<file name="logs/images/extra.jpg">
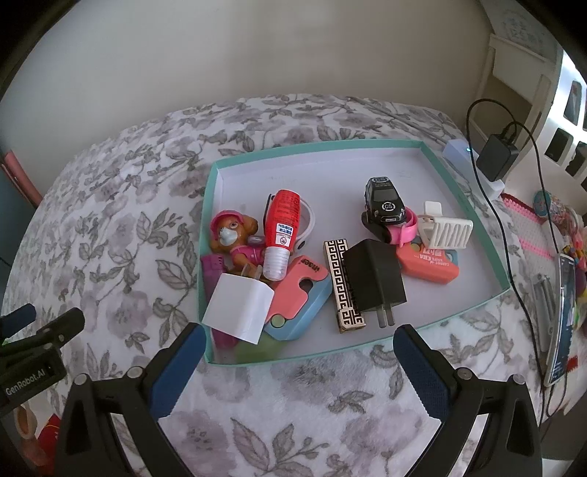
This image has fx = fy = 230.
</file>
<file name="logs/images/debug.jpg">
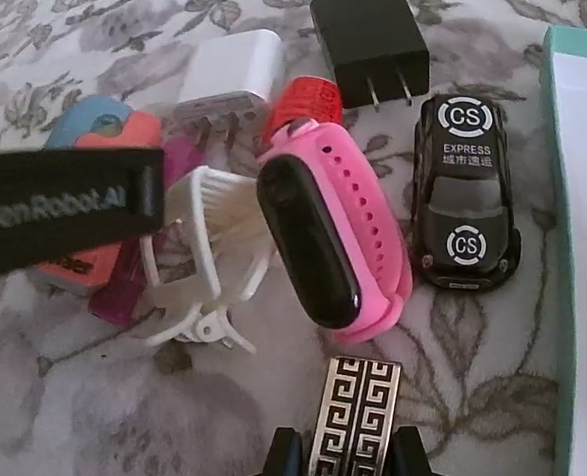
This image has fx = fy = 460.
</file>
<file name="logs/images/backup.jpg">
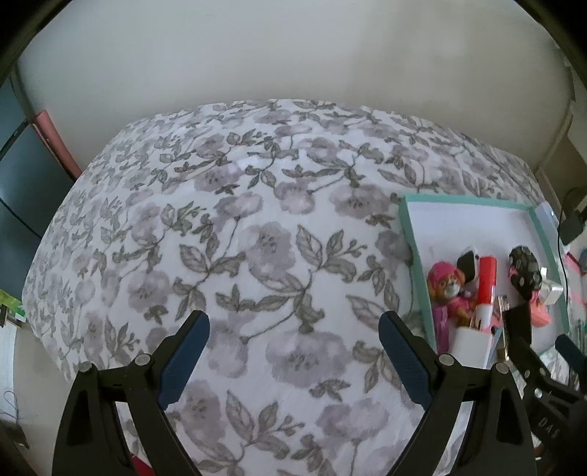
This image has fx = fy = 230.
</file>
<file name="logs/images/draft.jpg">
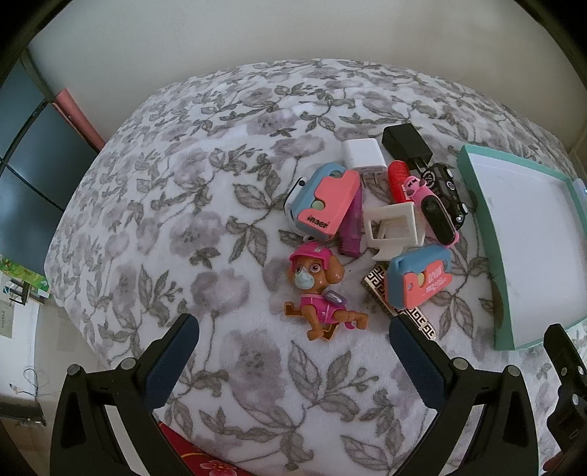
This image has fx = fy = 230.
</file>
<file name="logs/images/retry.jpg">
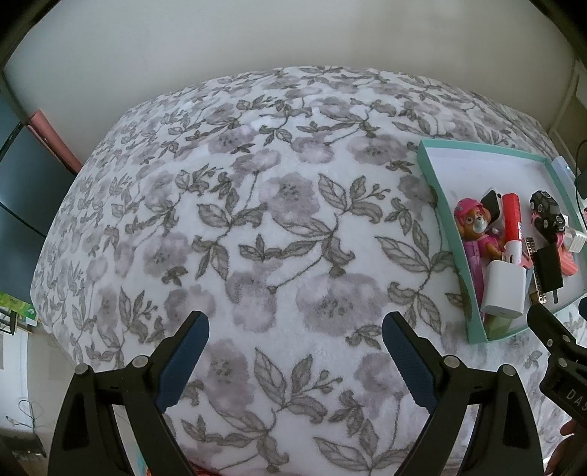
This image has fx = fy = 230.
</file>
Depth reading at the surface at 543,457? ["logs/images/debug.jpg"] Looks like 10.1 cm.
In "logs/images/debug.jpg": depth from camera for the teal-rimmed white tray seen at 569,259 Roughly 9.9 cm.
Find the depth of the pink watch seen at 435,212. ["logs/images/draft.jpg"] Maybe 14.2 cm.
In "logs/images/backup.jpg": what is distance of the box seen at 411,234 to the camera Roughly 21.6 cm.
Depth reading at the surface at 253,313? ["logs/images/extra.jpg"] Somewhere near 14.2 cm.
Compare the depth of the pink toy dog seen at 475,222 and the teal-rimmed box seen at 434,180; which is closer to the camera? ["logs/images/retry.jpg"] Looks like the pink toy dog.
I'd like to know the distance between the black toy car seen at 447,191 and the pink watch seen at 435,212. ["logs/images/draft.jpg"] It's about 5.1 cm.
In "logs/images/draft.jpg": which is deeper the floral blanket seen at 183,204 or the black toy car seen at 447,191 The more distant is the floral blanket.
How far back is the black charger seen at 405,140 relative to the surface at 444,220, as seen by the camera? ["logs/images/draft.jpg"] The black charger seen at 405,140 is 6.0 cm farther back.
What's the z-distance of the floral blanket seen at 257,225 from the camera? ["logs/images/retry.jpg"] Estimated at 24.0 cm.
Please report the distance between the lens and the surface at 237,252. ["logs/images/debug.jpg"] Approximately 11.9 cm.
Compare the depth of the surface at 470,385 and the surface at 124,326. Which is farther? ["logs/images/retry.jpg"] The surface at 124,326 is further away.
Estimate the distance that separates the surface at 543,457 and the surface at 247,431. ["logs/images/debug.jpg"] About 8.6 cm apart.
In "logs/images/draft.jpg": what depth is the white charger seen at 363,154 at It's roughly 20.5 cm from the lens.
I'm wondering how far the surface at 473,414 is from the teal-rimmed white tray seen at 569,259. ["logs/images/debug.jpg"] It's about 5.0 cm.
